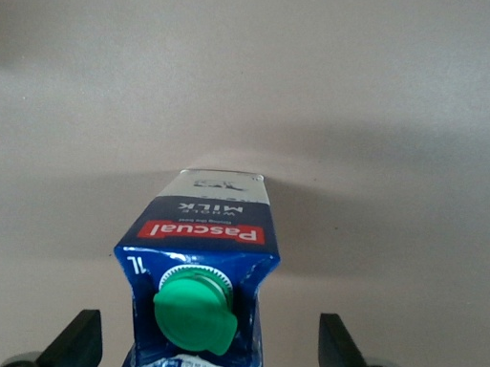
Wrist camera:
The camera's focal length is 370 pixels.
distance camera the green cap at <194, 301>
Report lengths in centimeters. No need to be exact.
15 cm from the camera.

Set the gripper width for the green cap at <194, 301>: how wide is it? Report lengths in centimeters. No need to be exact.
Looks like 3 cm.

